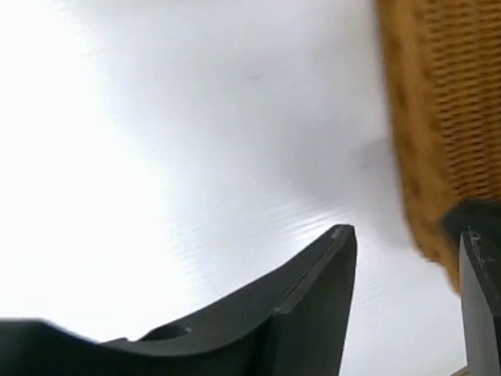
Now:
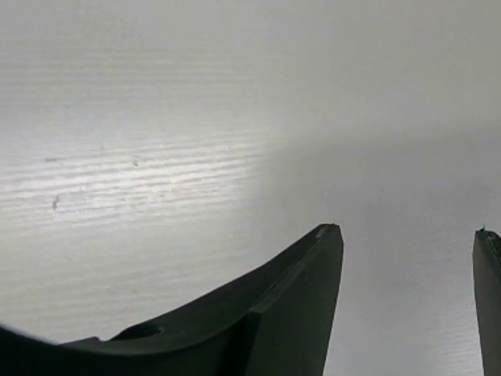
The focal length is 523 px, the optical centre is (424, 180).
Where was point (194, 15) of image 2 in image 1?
out of view
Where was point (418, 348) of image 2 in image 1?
hidden
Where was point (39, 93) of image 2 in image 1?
out of view
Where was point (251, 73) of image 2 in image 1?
out of view
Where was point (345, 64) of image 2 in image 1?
out of view
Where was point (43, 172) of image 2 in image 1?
out of view
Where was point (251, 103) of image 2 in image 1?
out of view
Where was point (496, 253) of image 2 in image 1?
on the gripper
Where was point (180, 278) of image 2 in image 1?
out of view
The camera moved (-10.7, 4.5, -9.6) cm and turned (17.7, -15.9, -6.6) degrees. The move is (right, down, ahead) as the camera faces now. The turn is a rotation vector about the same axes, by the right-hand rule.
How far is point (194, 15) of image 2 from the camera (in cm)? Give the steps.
Same point in image 1: out of view, so can't triangulate
Depth by eye ~ 32.7 cm
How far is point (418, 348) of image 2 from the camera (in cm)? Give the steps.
Same point in image 1: hidden, so can't triangulate
Depth by eye ~ 37.0 cm
